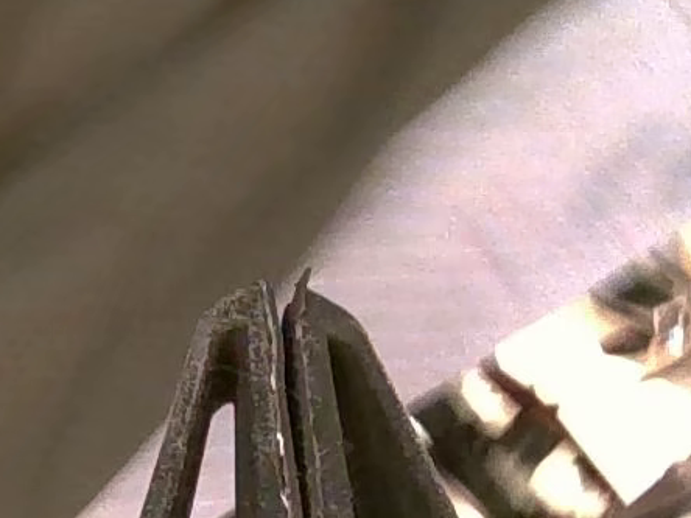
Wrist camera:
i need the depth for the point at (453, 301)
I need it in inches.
Approximately 10.1 in.
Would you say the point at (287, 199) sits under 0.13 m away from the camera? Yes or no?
No.
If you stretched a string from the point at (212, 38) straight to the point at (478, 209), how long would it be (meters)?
Approximately 0.080 m.
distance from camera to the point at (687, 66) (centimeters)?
Approximately 28.6 cm.
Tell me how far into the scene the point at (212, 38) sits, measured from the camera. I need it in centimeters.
Approximately 21.9 cm.
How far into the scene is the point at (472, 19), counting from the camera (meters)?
Approximately 0.232 m.
